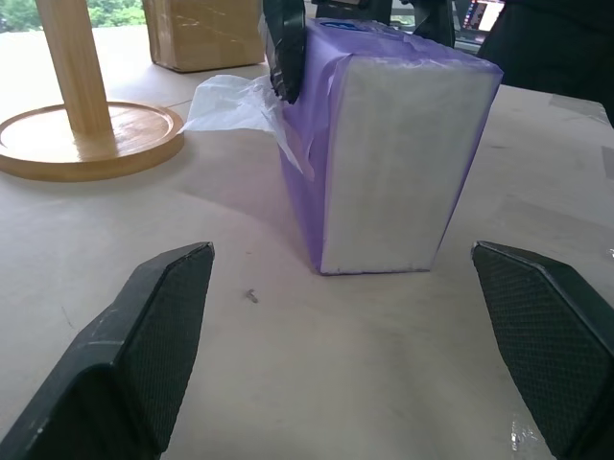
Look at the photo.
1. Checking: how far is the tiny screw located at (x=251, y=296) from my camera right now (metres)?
0.151 metres
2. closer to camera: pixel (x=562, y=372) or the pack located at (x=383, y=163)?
pixel (x=562, y=372)
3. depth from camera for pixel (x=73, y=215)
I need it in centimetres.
19.0 centimetres
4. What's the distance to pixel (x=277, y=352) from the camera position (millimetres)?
129 millimetres
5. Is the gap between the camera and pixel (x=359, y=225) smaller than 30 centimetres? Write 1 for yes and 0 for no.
1
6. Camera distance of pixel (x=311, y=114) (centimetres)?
15.0 centimetres
